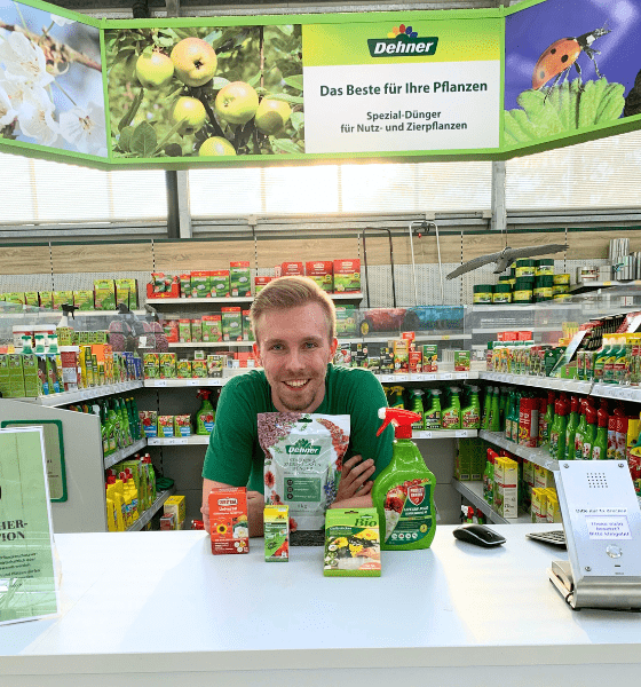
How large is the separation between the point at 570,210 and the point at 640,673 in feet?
28.6

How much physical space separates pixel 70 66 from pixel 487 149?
158 centimetres

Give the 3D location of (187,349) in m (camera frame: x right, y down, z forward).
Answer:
(-1.53, 0.07, 5.65)

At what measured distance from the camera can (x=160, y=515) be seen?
180 inches

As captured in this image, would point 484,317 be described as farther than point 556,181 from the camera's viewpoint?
No

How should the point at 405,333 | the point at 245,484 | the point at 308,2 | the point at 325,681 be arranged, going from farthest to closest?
the point at 308,2
the point at 405,333
the point at 245,484
the point at 325,681

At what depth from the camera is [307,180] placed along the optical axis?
26.4 ft

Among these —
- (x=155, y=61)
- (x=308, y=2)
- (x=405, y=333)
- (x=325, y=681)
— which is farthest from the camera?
(x=308, y=2)

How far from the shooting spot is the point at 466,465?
179 inches

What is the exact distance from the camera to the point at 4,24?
1.67m

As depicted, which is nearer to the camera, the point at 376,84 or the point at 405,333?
the point at 376,84

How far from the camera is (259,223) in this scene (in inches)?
320

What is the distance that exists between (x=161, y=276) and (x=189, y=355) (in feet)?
3.13

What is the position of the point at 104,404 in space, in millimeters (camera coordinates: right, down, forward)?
(-1639, 465, 3748)

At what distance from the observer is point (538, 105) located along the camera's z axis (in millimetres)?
1835

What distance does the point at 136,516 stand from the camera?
365cm

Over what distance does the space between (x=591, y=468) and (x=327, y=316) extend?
2.59ft

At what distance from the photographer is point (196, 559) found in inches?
44.5

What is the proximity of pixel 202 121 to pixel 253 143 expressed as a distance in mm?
208

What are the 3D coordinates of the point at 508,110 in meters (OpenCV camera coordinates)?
(0.71, -0.88, 1.87)

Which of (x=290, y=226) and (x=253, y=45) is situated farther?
(x=290, y=226)

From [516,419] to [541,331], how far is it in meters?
1.18

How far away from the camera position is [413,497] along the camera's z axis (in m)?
1.12
